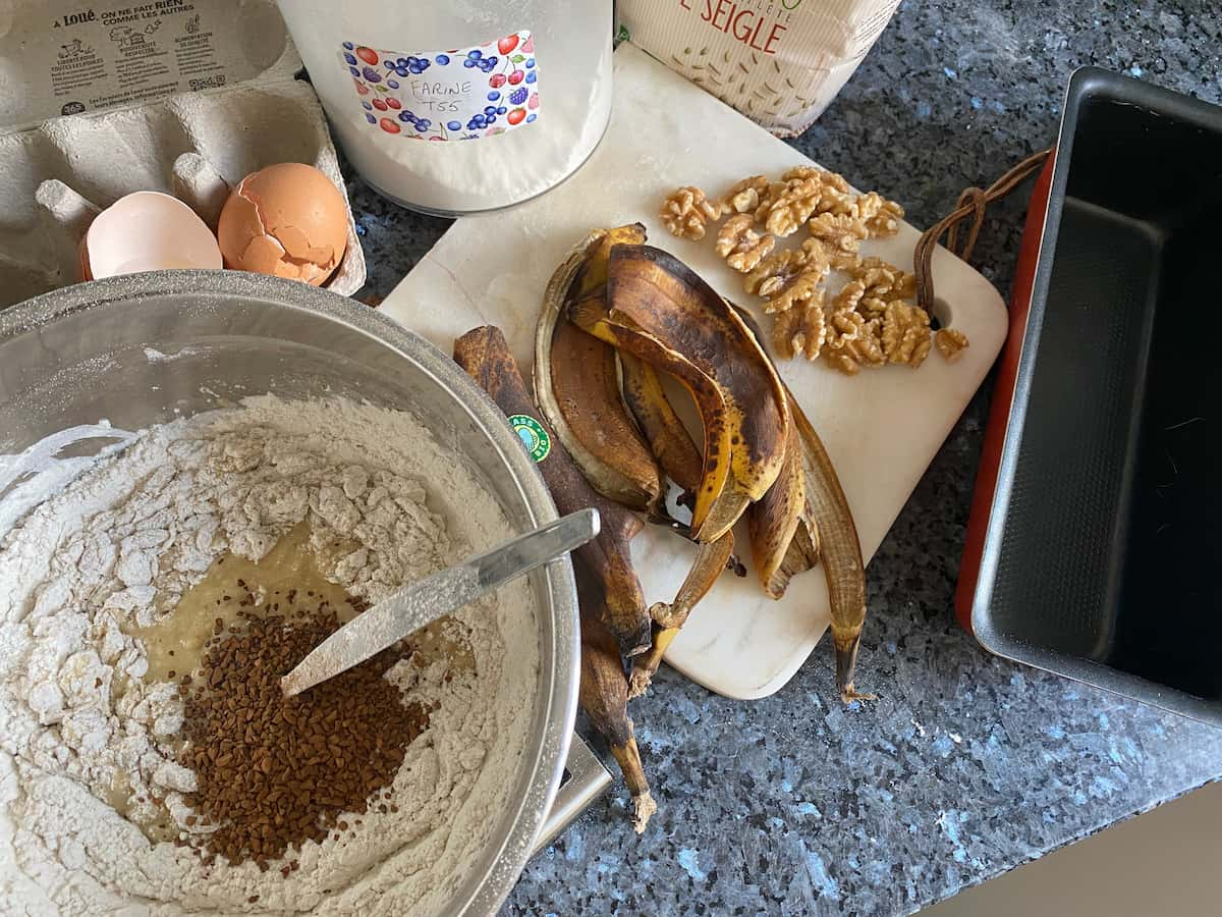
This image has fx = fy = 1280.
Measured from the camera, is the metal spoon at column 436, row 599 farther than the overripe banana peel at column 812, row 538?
Nope.

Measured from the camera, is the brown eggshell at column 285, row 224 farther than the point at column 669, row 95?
Nope.

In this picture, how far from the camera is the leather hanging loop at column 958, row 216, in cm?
Somewhere near 52.8 cm.

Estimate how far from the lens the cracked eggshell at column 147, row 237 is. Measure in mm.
Depth: 473 mm.

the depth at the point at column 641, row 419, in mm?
Roughly 501 mm from the viewpoint.

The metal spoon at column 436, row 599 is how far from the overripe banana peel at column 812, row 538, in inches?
They're about 6.0 in apart.

